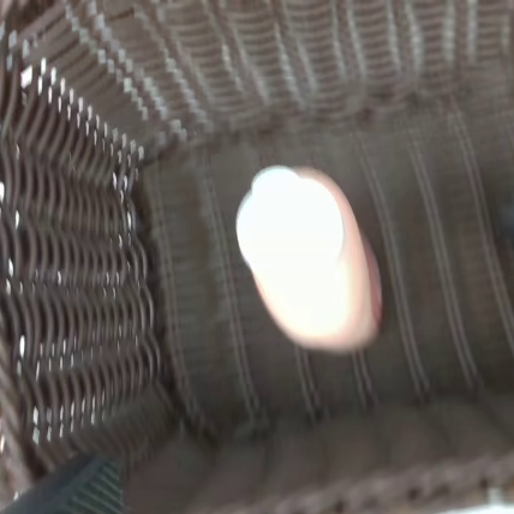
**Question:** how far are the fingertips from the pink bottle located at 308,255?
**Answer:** My estimate: 0.073 meters.

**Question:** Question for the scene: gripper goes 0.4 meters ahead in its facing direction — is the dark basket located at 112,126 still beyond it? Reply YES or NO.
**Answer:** NO

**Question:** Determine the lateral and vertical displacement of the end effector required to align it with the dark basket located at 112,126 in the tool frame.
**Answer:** I'd say 0.090 meters to the left and 0.024 meters up.

